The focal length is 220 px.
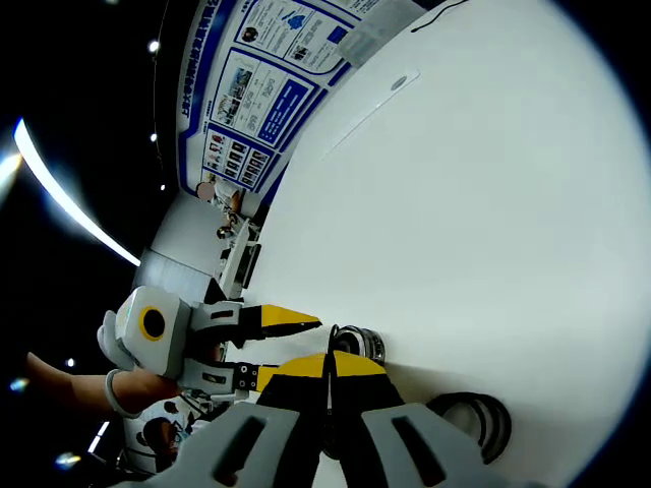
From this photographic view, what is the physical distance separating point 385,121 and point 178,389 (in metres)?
0.414

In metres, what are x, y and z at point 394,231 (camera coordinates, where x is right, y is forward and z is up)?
(0.053, 0.172, 0.017)

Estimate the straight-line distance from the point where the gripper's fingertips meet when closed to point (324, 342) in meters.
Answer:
0.073

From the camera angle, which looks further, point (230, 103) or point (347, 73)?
point (230, 103)

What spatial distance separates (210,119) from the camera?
2.072m

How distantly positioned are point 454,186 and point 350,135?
29.7 cm

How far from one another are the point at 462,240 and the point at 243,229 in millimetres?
2184

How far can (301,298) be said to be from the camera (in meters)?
0.273

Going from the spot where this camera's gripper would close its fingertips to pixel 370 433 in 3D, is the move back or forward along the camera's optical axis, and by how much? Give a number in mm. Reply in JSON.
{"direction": "back", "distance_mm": 82}

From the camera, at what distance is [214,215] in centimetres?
407.7

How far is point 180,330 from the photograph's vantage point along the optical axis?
0.145m

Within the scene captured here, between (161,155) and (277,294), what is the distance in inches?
152.39

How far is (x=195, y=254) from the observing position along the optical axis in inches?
144.85

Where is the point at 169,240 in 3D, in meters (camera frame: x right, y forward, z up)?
(-3.204, 3.461, 0.228)

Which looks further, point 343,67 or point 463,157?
point 343,67

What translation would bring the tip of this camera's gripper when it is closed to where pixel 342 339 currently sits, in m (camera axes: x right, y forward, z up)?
(0.005, 0.017, 0.001)

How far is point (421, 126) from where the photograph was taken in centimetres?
18.6

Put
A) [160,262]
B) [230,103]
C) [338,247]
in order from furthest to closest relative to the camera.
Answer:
[160,262] → [230,103] → [338,247]

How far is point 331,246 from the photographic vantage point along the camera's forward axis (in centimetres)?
25.9

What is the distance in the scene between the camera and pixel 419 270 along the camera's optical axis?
135 mm

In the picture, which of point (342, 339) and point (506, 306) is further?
point (342, 339)

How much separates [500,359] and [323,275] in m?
0.199

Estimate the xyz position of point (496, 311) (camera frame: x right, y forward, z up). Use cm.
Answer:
(8.2, 8.0, -2.9)

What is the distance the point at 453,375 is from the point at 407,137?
22.3 cm

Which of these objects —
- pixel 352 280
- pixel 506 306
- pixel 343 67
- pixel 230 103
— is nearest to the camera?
pixel 506 306

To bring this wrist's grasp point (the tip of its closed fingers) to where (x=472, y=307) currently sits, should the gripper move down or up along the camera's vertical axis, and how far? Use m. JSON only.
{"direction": "up", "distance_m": 0.032}

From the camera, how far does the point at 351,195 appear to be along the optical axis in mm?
264
